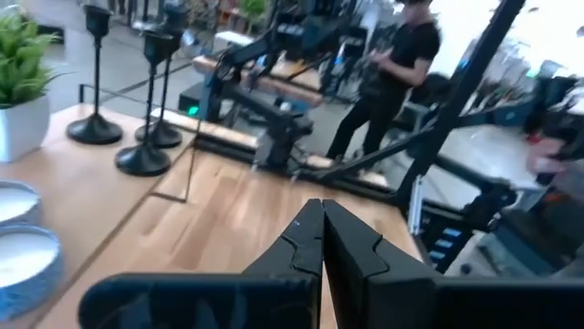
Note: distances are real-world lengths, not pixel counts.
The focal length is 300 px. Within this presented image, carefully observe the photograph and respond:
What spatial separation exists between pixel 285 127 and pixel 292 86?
1.253m

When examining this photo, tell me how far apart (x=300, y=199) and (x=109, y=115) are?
44.1 centimetres

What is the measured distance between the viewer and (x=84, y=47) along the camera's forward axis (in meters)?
4.102

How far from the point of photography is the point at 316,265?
63 mm

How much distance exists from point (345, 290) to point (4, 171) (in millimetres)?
407

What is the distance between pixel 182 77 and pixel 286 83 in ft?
9.234

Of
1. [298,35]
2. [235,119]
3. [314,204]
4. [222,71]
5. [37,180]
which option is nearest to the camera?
[314,204]

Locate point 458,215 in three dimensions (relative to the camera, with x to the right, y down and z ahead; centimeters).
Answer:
(50.0, 14.6, 89.2)

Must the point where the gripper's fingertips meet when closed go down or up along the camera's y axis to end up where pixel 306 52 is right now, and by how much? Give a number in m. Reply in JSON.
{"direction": "up", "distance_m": 0.252}

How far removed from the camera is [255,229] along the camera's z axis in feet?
1.932

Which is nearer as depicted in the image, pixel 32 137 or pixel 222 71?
pixel 32 137

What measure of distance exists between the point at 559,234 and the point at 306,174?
207.6 cm

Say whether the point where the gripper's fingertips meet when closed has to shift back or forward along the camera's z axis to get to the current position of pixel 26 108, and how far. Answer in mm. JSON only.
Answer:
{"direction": "forward", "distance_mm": 203}

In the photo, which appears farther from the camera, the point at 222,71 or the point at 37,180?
the point at 222,71

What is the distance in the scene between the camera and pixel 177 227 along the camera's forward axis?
0.529m

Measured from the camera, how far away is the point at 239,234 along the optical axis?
56.1 centimetres

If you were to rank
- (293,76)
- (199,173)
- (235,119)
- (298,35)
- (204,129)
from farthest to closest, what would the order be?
(235,119) → (293,76) → (204,129) → (199,173) → (298,35)

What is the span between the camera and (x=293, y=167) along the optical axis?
2.713 feet

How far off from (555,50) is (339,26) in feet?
14.542

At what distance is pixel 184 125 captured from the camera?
871mm

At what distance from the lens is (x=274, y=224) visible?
2.037 ft

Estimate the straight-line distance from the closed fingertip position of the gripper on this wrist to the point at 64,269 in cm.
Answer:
25.4

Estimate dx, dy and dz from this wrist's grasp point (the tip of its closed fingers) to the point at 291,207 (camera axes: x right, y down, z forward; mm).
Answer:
(-16, 76, 582)

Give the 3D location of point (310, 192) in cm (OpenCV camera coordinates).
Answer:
(4.4, 6.6, 78.4)

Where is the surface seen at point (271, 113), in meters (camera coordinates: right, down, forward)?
(-0.059, -0.140, 0.778)

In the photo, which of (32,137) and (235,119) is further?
(235,119)

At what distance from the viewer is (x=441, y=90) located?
3268 millimetres
